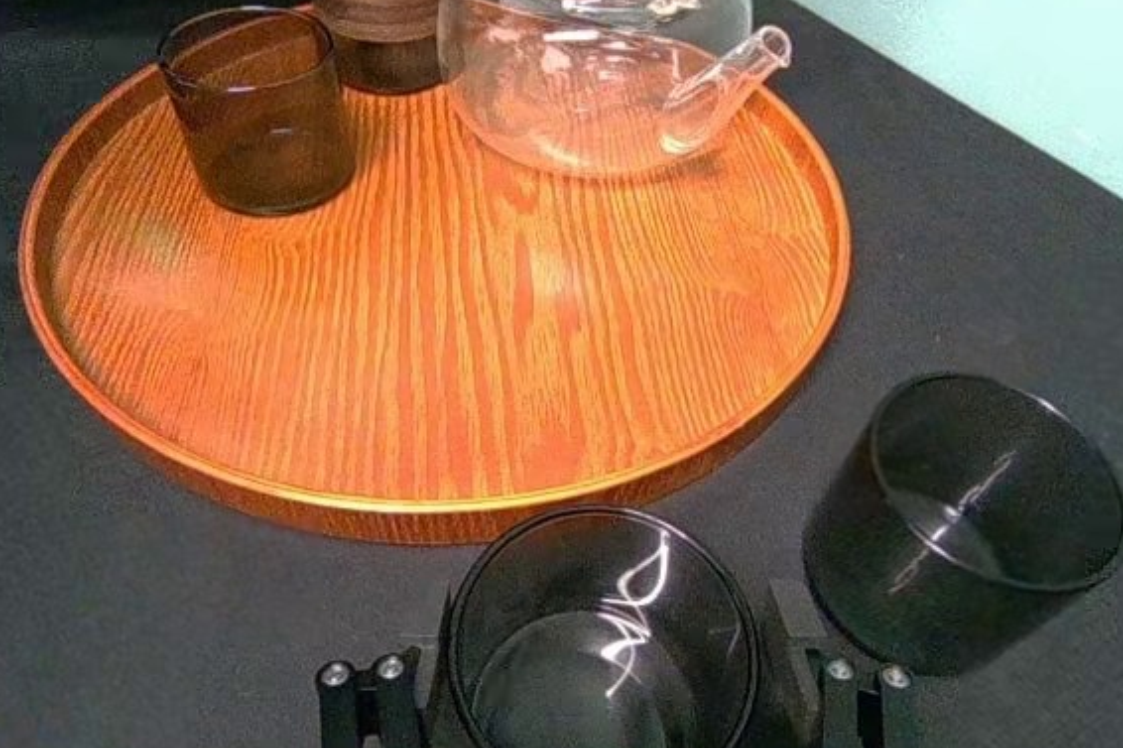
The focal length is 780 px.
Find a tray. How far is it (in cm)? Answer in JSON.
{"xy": [499, 318], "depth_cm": 29.4}
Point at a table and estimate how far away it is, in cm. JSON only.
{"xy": [1056, 276], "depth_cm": 33.6}
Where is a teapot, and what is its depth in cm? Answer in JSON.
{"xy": [588, 62], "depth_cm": 31.1}
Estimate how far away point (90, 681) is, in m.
0.202
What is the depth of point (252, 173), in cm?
30.7
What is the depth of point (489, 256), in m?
0.317
